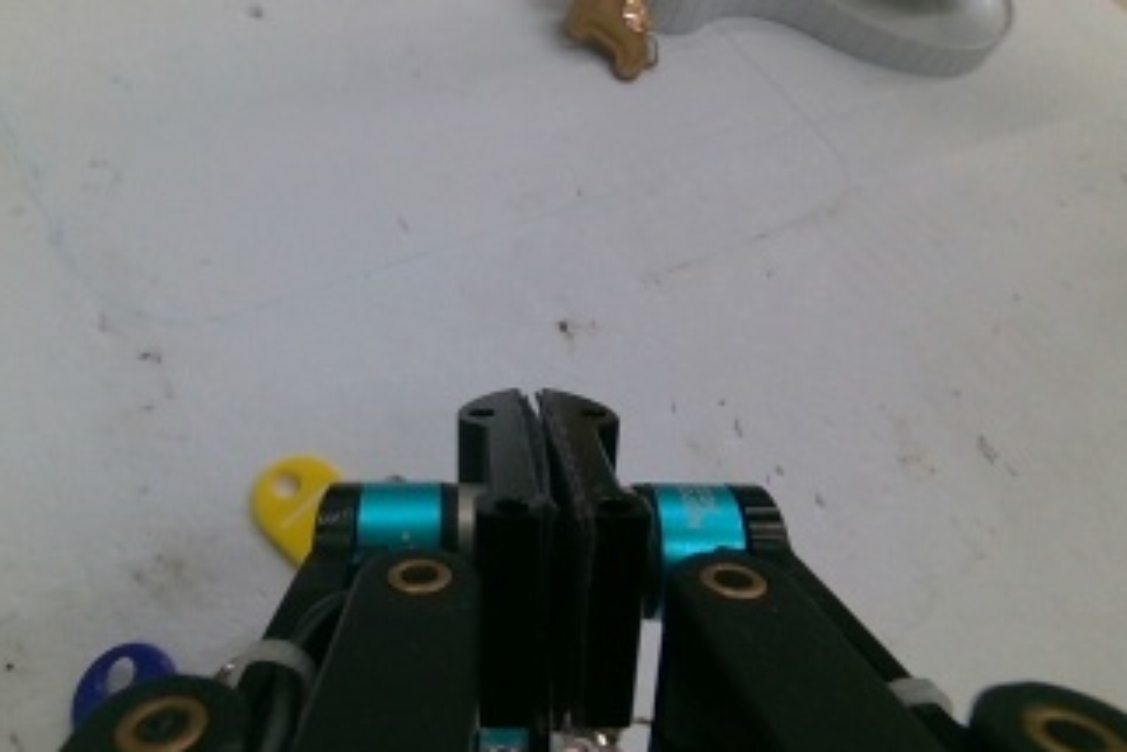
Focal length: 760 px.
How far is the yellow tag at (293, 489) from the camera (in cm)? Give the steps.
Physical size: about 2.3 cm
Endpoints: (271, 544), (307, 457)
Size in the image = sqrt((307 - 271)^2 + (544 - 457)^2) = 94 px
Distance = focal length * physical size / size in the image = 760 * 2.3 / 94 = 18.6 cm
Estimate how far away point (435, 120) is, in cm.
25.4
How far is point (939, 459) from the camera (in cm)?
23.7
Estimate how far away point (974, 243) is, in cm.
29.9
